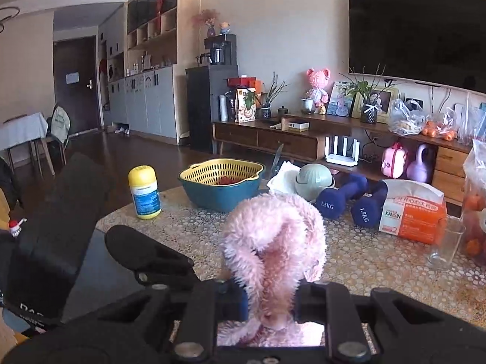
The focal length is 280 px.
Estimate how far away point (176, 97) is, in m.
2.92
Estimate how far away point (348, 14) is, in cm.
170.8
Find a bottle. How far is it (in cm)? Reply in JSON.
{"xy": [141, 177], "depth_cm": 53.3}
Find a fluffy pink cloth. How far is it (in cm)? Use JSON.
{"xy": [274, 236], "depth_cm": 10.3}
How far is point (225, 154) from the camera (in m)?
2.68
